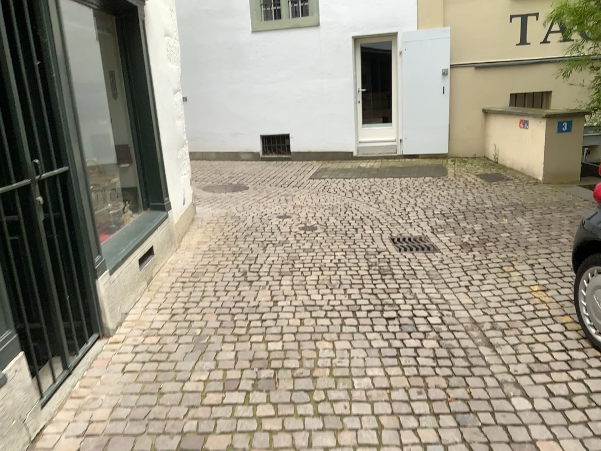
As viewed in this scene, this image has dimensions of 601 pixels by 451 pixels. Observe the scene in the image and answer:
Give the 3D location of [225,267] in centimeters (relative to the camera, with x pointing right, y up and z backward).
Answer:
(-61, -36, -435)

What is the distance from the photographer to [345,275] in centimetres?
410

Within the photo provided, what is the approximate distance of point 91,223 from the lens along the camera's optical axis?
10.0 feet

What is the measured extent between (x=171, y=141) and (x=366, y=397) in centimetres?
327

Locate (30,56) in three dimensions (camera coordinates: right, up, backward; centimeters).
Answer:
(-135, 86, -256)

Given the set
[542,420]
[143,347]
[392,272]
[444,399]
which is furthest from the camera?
[392,272]

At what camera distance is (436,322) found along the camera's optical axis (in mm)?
3217

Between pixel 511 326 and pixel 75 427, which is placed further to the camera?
pixel 511 326

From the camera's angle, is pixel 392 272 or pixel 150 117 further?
pixel 150 117

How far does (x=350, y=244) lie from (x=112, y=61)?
8.97 ft

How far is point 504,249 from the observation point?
4.54 meters

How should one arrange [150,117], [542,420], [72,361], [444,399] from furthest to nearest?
[150,117] > [72,361] > [444,399] > [542,420]

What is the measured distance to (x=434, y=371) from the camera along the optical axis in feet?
8.69

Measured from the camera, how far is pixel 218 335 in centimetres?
311

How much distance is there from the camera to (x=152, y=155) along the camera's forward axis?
4.62 meters

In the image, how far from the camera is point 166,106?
4.71 meters

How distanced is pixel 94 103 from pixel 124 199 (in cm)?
90

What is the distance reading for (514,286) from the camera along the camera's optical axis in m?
3.68

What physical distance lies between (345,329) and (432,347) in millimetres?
546

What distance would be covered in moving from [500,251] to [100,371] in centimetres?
343

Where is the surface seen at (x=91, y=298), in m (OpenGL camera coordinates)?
(-1.24, -0.44, -3.04)

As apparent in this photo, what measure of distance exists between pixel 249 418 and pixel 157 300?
1611mm
